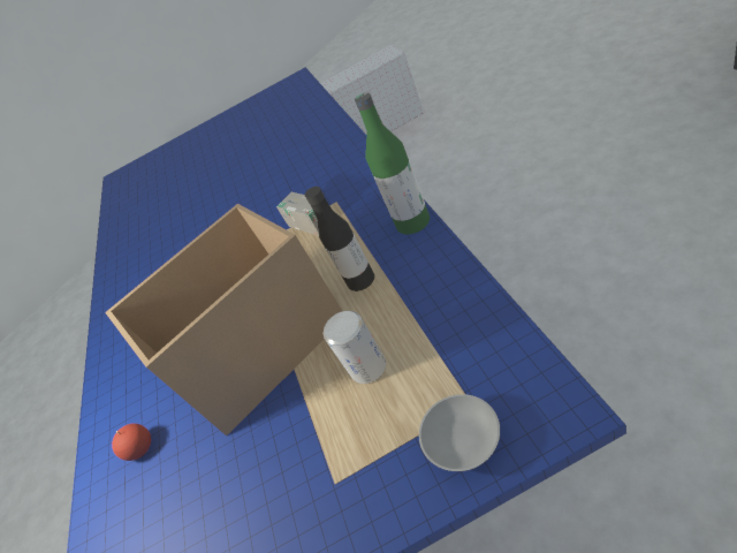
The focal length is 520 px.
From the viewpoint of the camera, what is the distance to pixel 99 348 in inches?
48.04

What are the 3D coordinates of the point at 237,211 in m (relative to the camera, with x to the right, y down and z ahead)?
(-0.246, -0.123, 0.986)

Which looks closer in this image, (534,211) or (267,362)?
(267,362)

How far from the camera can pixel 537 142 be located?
225.2 cm

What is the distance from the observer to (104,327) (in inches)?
50.04

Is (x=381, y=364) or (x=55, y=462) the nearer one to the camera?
(x=381, y=364)

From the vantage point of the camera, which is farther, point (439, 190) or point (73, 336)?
point (73, 336)

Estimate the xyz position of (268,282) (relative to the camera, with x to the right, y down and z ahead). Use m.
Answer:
(-0.162, 0.010, 0.852)

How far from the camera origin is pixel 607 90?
2.32 metres

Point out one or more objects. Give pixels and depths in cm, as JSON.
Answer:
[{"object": "bowl", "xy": [460, 432], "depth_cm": 75.5}, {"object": "can", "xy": [355, 347], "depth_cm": 80.7}, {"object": "bottle", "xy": [392, 171], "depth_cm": 98.7}]

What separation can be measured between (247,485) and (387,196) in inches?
22.80

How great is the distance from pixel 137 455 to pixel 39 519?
1285 mm

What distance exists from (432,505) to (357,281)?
44.3 centimetres

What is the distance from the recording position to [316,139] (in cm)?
153.4

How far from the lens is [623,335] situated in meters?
1.51

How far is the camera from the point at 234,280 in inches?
40.75

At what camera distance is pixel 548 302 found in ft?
5.50

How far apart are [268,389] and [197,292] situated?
0.23m
